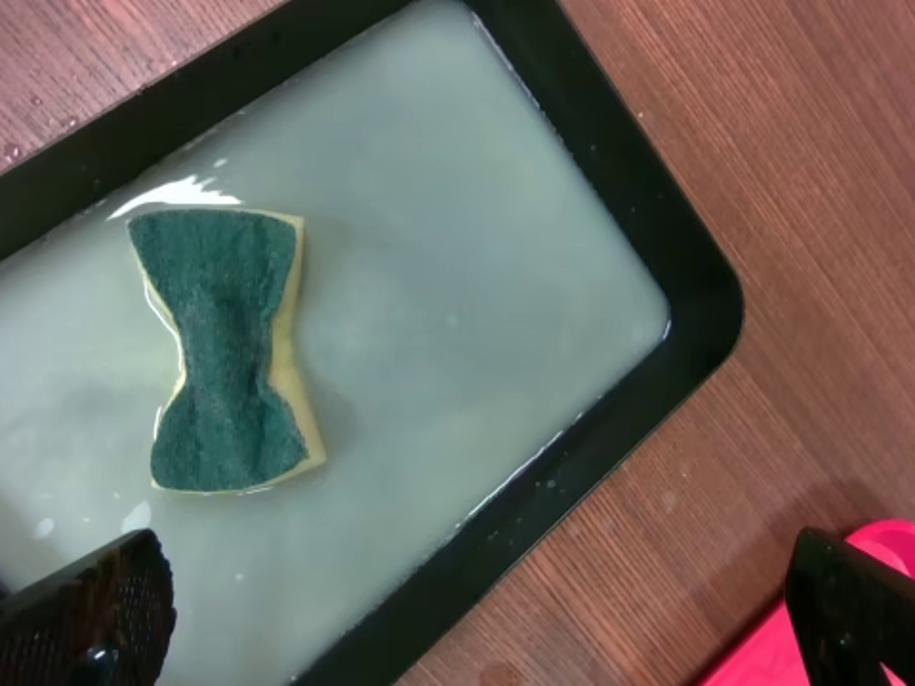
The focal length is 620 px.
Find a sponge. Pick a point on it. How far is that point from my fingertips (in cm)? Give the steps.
Where the fingertips would meet: at (472, 563), depth ≈ 9.5 cm
Sponge: at (222, 256), depth ≈ 18.9 cm
Forward = object depth − fingertip depth = 18.9 − 9.5 = 9.4 cm
Right of the fingertips ≈ -7.8 cm
Down from the fingertips ≈ -6.1 cm
Total distance = √(forward² + right² + down²) = √(9.4² + (-7.8)² + (-6.1)²) = 13.7 cm
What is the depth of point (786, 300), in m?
0.296
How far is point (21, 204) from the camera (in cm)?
18.0
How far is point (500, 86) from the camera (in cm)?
25.0
